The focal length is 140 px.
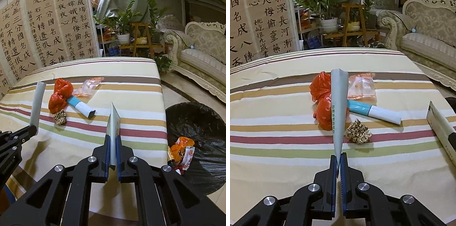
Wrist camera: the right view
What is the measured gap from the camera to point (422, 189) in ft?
0.39

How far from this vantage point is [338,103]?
0.409 feet

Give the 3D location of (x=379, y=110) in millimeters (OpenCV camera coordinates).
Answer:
(50, -4, 194)

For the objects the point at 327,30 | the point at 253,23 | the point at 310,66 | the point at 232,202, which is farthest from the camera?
the point at 327,30

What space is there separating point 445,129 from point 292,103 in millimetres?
228

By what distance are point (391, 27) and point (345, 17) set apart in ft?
2.14

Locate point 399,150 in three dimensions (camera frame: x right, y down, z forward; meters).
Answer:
(0.068, 0.043, 0.158)

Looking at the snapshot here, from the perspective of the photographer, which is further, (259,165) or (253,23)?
(253,23)

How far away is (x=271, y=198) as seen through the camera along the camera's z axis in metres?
0.06

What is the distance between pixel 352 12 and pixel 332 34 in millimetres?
301

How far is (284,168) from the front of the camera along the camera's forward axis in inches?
5.63

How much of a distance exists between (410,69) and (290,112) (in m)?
0.29

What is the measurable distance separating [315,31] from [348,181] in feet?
5.04

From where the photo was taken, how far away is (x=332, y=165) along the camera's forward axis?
0.10m

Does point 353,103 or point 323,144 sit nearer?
point 323,144

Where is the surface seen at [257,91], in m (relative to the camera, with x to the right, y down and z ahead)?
(-0.176, -0.048, 0.259)

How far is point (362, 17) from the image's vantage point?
107.6cm

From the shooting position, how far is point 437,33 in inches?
56.49

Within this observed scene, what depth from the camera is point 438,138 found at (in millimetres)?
163

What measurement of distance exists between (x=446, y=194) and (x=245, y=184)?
232mm

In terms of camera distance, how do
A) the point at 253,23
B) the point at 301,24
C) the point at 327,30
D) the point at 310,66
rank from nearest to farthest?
the point at 310,66 < the point at 253,23 < the point at 327,30 < the point at 301,24

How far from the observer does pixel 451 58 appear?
1081mm

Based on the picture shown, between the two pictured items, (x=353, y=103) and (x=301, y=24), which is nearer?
(x=353, y=103)
